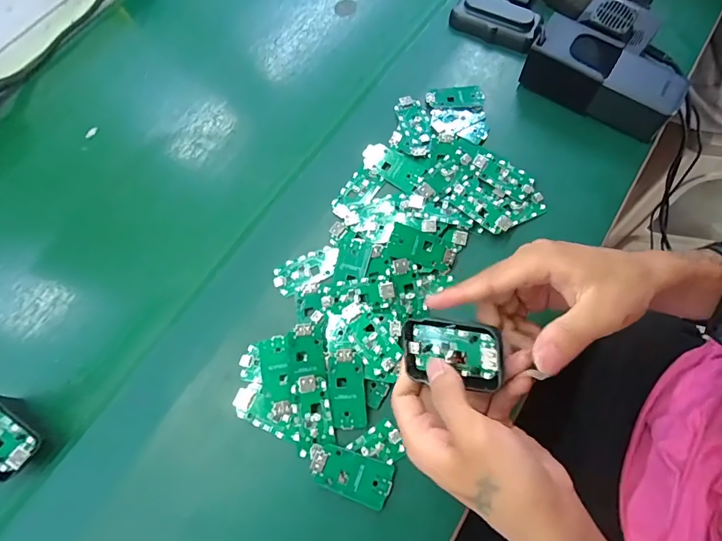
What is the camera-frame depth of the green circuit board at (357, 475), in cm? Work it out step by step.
Edges: (310, 463), (391, 489)
True span across the view ~ 6.7 cm
Span in pixels = sqrt((391 - 310)**2 + (489 - 463)**2) = 85 px
Focal length ~ 420 px
Depth = focal length * true span / span in pixels = 420 * 6.7 / 85 = 33.1 cm
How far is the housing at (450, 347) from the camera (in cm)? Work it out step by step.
Edges: (402, 349), (503, 361)
True span across the view ~ 6.7 cm
Span in pixels = sqrt((503 - 402)**2 + (361 - 349)**2) = 102 px
Depth = focal length * true span / span in pixels = 420 * 6.7 / 102 = 27.6 cm
